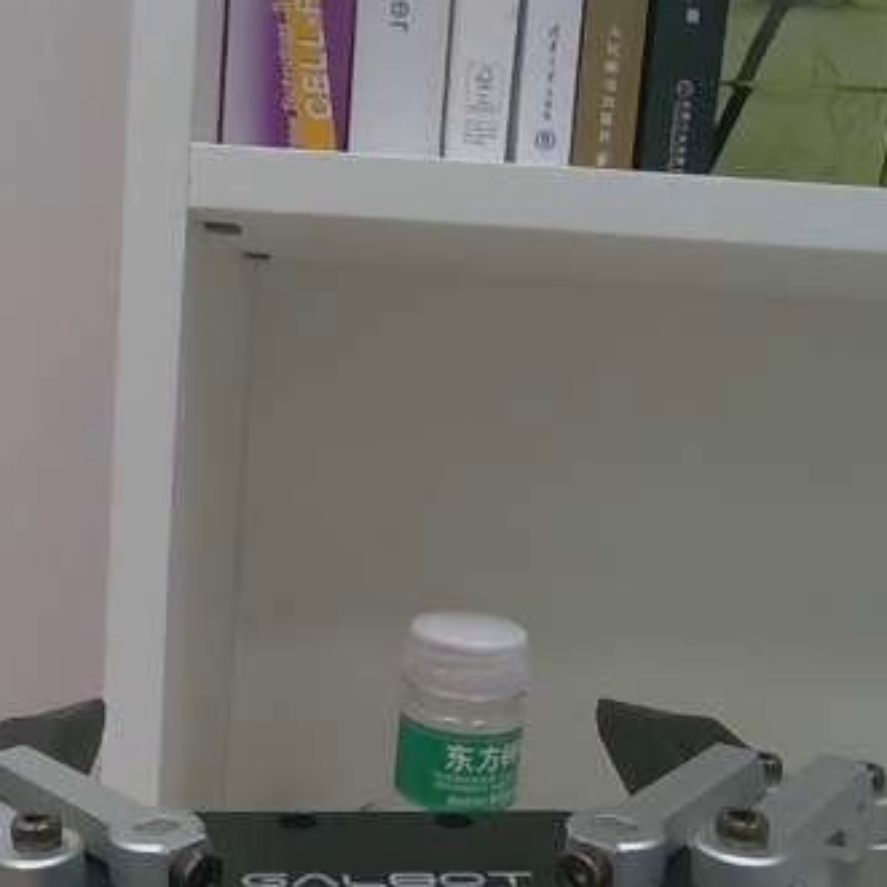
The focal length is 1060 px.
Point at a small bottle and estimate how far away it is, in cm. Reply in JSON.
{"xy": [464, 663], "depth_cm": 32.8}
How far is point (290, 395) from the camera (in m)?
0.539
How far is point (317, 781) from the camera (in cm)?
56.8
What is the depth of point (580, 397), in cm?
53.5
